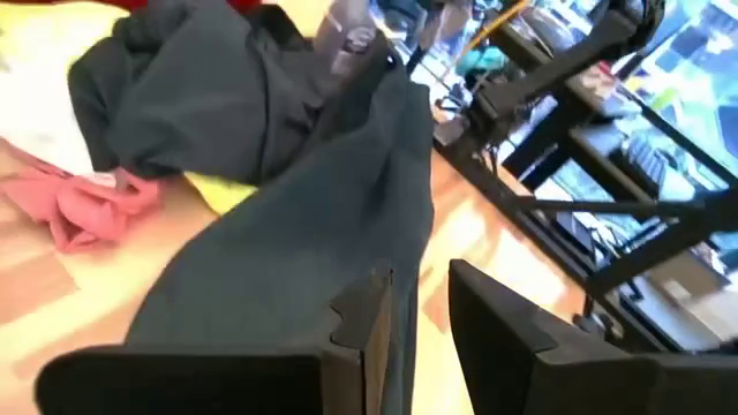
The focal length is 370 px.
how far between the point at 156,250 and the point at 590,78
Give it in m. about 1.083 metres
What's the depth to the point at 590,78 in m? about 0.984 metres
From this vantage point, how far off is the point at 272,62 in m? about 0.425 metres
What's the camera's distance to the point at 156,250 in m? about 0.343 metres
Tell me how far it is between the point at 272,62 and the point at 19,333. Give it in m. about 0.332 metres
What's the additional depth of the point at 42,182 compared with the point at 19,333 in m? about 0.051 metres
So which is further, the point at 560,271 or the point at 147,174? the point at 560,271
